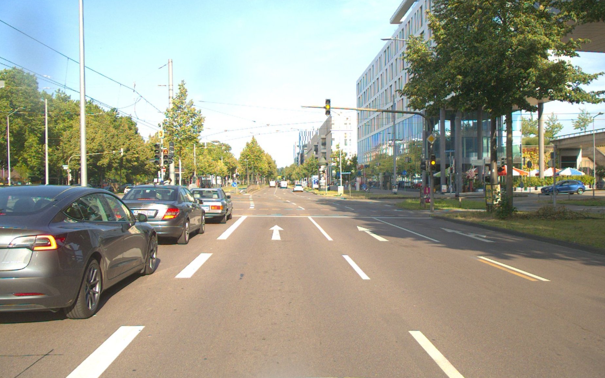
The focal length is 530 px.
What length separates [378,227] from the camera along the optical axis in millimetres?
18750

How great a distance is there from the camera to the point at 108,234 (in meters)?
6.65

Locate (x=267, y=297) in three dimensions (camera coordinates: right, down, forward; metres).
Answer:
(-0.47, 1.41, 7.16)

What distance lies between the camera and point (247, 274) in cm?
889

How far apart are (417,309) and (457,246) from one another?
23.9ft

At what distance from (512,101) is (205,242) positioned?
13199mm

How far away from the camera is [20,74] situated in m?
67.8

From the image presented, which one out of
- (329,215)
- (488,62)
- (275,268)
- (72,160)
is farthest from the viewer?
(72,160)

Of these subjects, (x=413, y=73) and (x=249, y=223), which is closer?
(x=249, y=223)

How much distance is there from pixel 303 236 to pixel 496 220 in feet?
32.4

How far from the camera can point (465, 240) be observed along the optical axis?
14945 mm

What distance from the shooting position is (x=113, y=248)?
6603mm

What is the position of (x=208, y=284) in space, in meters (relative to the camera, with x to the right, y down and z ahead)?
(-1.42, 1.39, 8.01)

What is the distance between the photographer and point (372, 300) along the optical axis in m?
6.99

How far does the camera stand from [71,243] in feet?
17.9

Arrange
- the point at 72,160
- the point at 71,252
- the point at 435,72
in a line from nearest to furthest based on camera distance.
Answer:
1. the point at 71,252
2. the point at 435,72
3. the point at 72,160

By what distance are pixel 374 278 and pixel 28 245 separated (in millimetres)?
5381

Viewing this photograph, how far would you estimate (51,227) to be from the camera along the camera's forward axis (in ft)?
17.8

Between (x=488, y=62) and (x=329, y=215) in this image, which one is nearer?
(x=488, y=62)

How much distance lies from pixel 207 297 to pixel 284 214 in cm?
1888

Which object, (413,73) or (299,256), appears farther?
(413,73)

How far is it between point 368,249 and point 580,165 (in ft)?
252

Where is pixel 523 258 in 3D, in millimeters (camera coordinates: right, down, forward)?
(4830, 1447, 11500)
